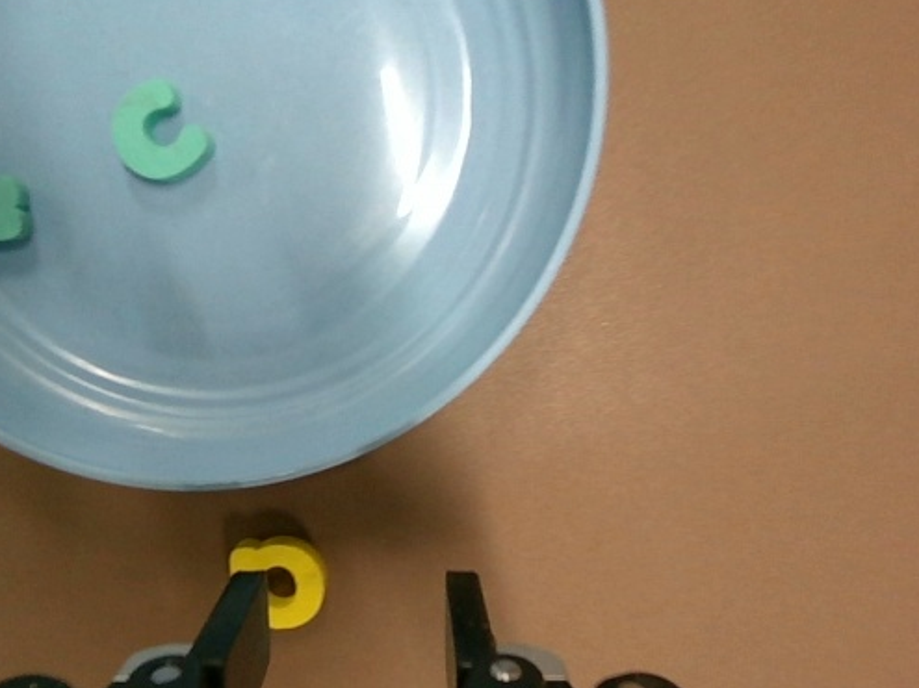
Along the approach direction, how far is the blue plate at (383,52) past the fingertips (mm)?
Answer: Looking down the gripper's axis, the fingertips are behind the blue plate at (383,52) by 36mm.
